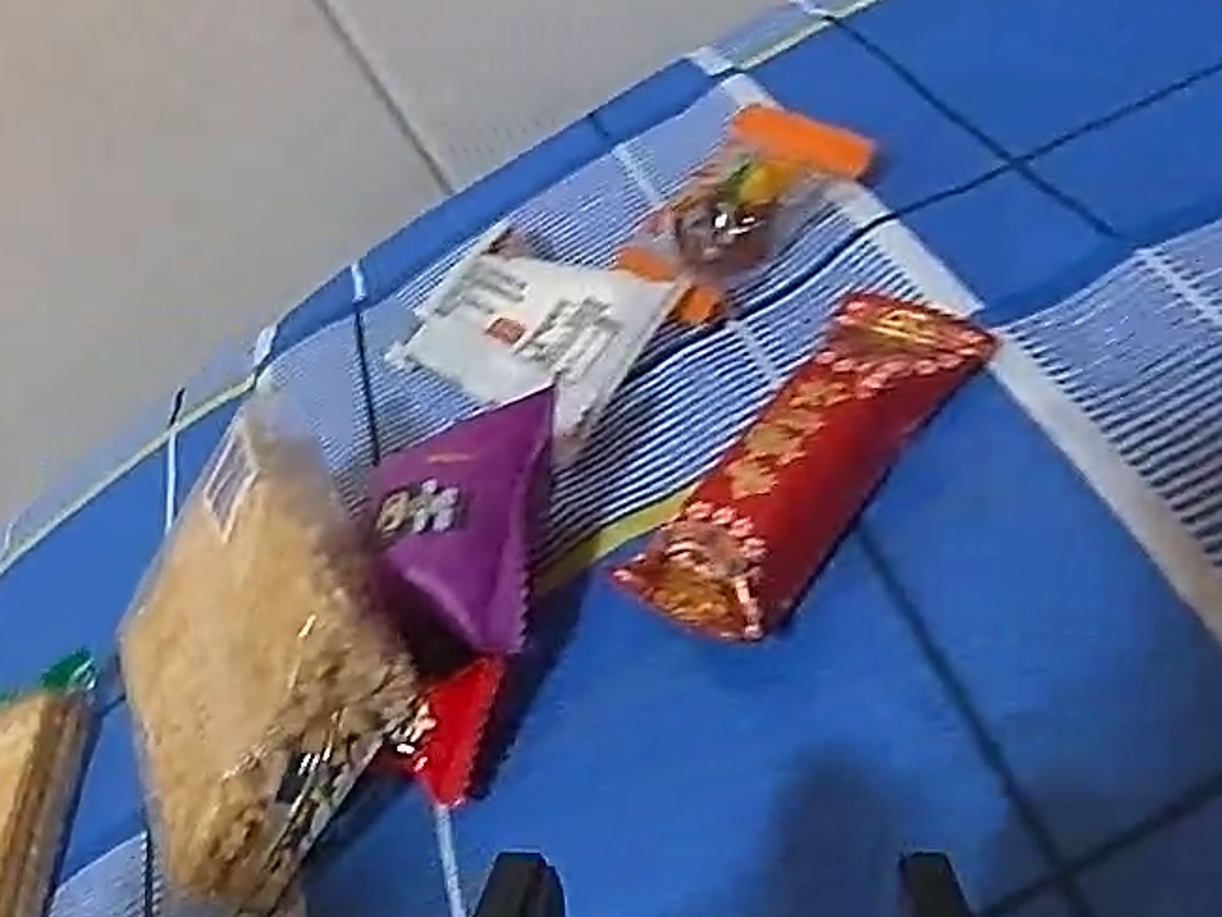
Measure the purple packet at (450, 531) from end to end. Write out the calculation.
Physical span ~ 5.1 cm
Opposite edges: (429, 676), (468, 419)
Span in pixels = sqrt((468 - 429)**2 + (676 - 419)**2) = 260 px
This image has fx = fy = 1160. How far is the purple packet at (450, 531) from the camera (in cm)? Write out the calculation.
Depth = focal length * physical span / span in pixels = 1160 * 5.1 / 260 = 22.8 cm
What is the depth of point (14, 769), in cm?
25.4
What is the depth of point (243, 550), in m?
0.222
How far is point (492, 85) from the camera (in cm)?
38.7
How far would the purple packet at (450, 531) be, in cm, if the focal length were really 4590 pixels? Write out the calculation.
Depth = focal length * physical span / span in pixels = 4590 * 5.1 / 260 = 90.0 cm
